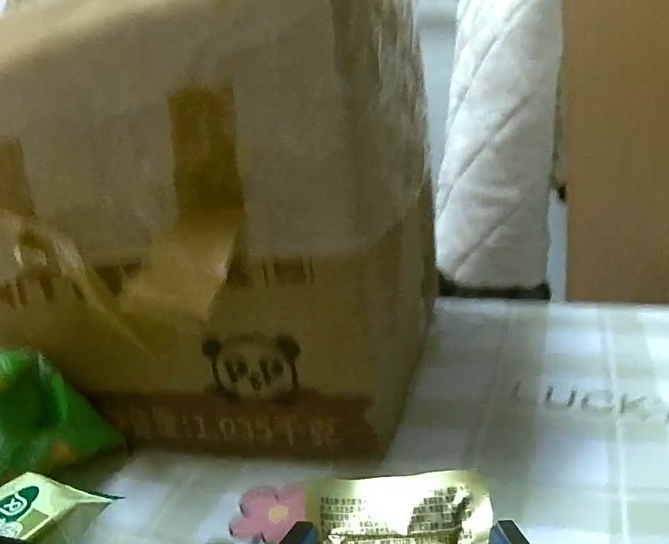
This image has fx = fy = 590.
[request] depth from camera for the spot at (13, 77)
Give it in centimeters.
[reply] I'd estimate 22.9cm.
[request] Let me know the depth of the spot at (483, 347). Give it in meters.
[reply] It's roughly 0.358m from the lens.
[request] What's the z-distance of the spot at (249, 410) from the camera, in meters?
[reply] 0.268m.
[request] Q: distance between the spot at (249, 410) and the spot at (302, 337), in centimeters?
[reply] approx 4.9cm
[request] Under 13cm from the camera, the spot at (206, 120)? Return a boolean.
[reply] False
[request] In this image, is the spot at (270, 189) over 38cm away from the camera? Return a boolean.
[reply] False
